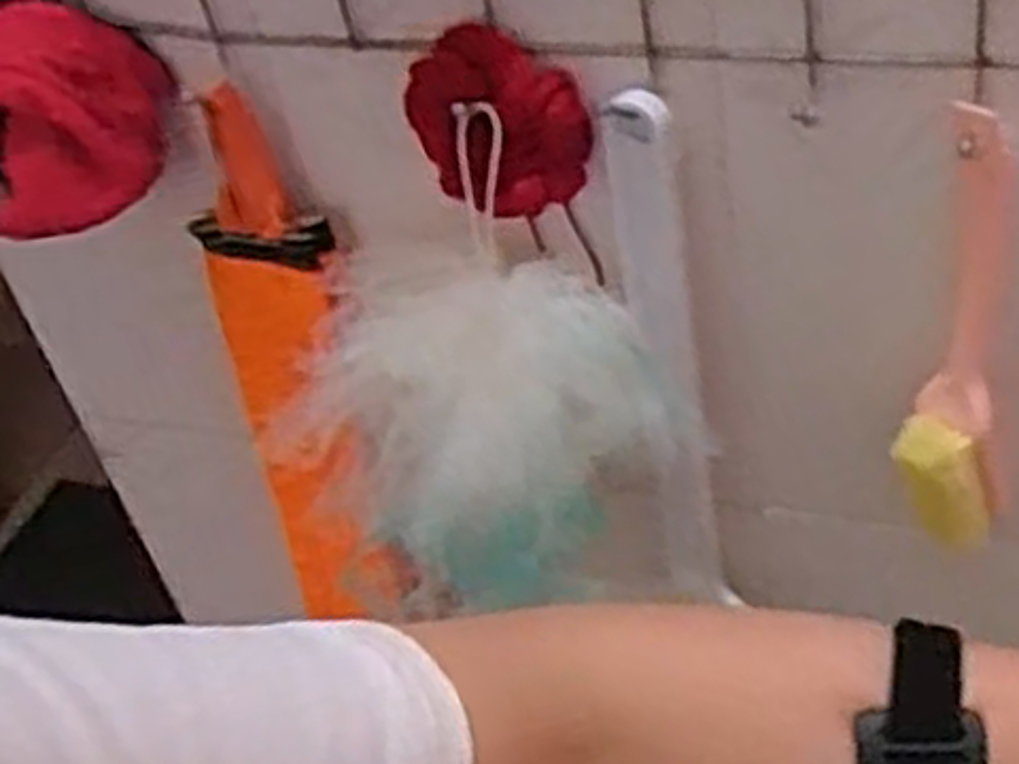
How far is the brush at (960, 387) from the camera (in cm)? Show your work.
Edges: (966, 101), (940, 542)
True size parallel to the image plane ~ 17.4 cm
Size in pixels = sqrt((966 - 940)**2 + (542 - 101)**2) = 442 px
Focal length ~ 1480 px
Depth = focal length * true size / size in pixels = 1480 * 17.4 / 442 = 58.3 cm
